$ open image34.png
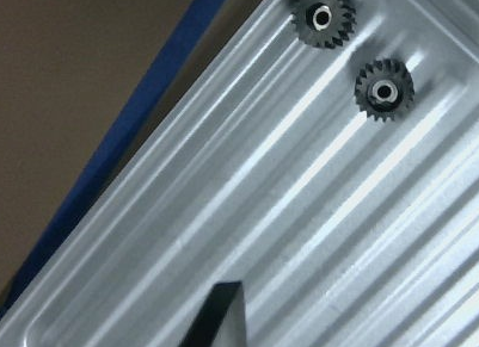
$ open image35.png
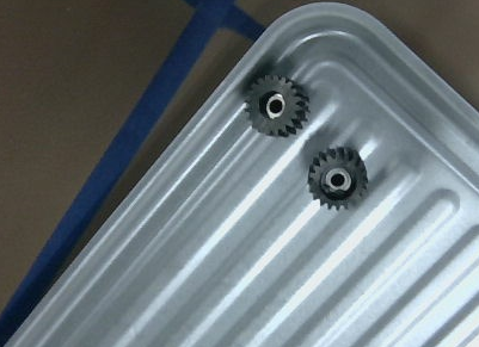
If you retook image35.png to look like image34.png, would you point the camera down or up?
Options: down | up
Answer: down
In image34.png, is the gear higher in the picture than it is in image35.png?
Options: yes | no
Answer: yes
